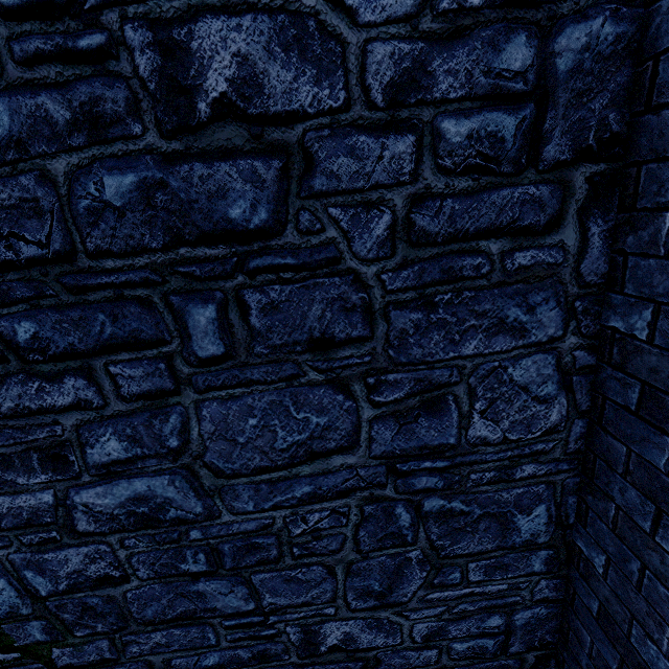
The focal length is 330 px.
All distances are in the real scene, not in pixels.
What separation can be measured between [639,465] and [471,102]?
1855 millimetres

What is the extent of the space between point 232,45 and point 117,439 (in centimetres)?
196

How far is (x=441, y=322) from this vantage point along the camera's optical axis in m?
1.70

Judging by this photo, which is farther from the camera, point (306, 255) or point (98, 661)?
point (98, 661)

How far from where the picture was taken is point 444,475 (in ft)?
6.59

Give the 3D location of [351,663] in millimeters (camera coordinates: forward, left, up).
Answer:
(2549, -131, -2505)

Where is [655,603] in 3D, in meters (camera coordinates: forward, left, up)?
(1.64, -1.57, -1.32)

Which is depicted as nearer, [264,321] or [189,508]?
[264,321]

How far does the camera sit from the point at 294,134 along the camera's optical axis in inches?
55.3

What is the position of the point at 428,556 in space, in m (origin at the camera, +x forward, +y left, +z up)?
(2.22, -0.62, -1.47)

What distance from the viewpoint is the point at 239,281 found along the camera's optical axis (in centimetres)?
159

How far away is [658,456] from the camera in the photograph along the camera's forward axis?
152 centimetres

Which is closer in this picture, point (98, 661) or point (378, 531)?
point (378, 531)

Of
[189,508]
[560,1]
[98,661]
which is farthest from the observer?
[98,661]

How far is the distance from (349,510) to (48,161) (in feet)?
7.63

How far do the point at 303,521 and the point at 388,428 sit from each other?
0.83m

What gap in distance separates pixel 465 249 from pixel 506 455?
1251 millimetres

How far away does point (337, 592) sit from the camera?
7.53ft

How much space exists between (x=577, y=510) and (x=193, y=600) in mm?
2593

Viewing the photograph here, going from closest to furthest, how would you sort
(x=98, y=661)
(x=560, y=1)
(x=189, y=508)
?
(x=560, y=1), (x=189, y=508), (x=98, y=661)

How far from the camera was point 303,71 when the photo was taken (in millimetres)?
1336

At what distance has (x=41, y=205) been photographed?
145cm

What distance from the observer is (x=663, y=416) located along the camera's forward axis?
4.81 feet
